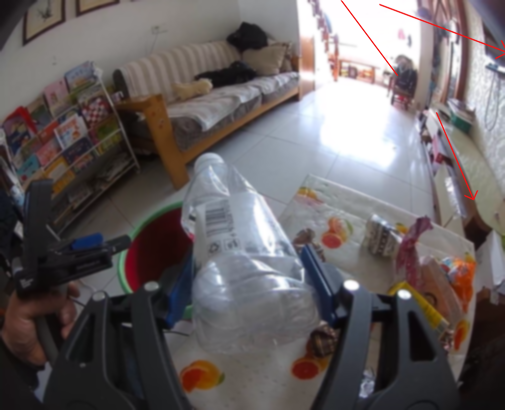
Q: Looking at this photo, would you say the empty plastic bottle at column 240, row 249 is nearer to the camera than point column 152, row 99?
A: Yes
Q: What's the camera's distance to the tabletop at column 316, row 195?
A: About 416 millimetres
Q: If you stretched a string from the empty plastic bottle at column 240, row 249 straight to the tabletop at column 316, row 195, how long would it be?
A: About 361 millimetres
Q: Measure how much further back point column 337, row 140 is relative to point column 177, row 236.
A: About 984 millimetres
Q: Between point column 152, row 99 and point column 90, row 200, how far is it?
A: About 898 millimetres
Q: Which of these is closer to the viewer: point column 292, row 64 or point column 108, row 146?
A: Point column 108, row 146
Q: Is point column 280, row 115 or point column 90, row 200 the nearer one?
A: Point column 90, row 200
